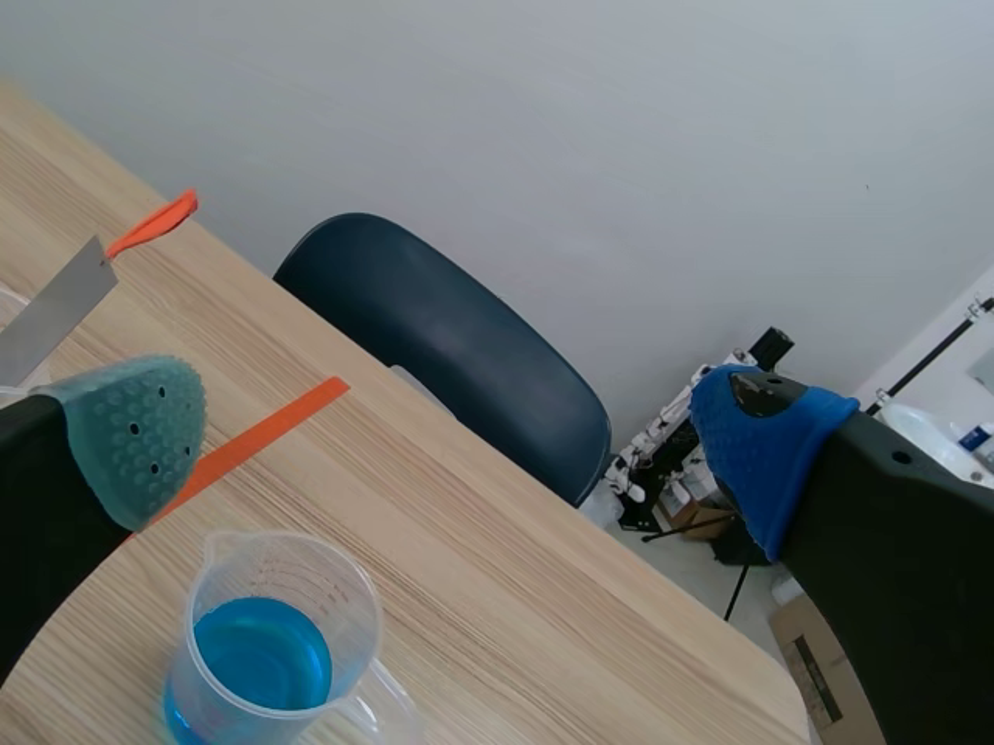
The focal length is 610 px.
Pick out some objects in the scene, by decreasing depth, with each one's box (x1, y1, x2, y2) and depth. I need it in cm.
- cardboard box: [659, 483, 733, 540], 207.1 cm
- cardboard box: [770, 596, 885, 745], 173.7 cm
- dark blue chair: [275, 214, 610, 506], 70.7 cm
- orange strip: [152, 377, 349, 523], 42.5 cm
- clear plastic measuring cup: [165, 532, 422, 745], 32.7 cm
- orange strip: [107, 189, 199, 259], 31.6 cm
- gray metal scraper: [0, 189, 197, 386], 31.3 cm

